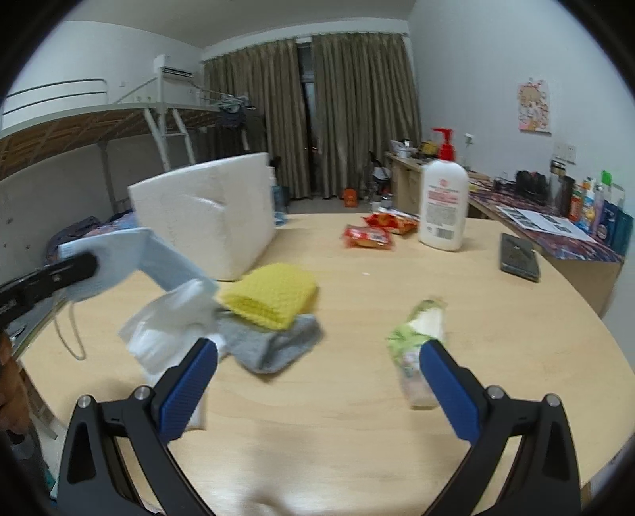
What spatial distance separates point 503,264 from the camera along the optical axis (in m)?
0.298

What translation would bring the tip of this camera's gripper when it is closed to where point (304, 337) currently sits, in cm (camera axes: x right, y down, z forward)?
(-1.3, 2.4, 8.5)

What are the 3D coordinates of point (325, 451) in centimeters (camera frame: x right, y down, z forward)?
(0.5, 12.0, 12.9)

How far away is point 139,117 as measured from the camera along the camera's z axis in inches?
53.80

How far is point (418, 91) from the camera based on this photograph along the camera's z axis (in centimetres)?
257.6

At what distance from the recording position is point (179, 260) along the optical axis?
186mm

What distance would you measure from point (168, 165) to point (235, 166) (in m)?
1.697

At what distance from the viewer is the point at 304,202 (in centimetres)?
359.5

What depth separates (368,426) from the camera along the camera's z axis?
14.4 cm

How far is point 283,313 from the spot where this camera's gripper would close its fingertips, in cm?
8.0

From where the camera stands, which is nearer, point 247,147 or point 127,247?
point 127,247

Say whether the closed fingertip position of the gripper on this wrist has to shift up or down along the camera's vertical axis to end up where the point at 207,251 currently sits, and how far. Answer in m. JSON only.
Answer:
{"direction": "up", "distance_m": 0.063}

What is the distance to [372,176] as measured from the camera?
3.062 meters

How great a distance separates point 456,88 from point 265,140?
9.124ft

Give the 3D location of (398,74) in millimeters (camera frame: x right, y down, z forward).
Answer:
(1166, -2846, 2520)

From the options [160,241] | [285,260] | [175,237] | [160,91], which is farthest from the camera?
[160,91]

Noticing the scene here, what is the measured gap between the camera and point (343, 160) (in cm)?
327.1

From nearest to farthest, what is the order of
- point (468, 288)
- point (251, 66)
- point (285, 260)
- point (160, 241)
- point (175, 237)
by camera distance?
1. point (160, 241)
2. point (468, 288)
3. point (175, 237)
4. point (285, 260)
5. point (251, 66)

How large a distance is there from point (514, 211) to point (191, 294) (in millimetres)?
856

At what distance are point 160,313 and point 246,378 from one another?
0.293 ft

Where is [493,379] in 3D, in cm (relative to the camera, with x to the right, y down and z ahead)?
(15.2, 9.5, 15.5)

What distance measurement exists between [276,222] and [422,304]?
0.390m

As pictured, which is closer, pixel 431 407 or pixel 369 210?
pixel 431 407

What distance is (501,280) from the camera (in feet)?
0.915

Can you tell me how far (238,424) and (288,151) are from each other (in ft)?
12.407

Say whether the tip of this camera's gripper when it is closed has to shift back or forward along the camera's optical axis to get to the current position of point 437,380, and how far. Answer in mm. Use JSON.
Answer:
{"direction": "back", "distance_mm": 41}

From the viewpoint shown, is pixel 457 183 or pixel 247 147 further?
pixel 247 147
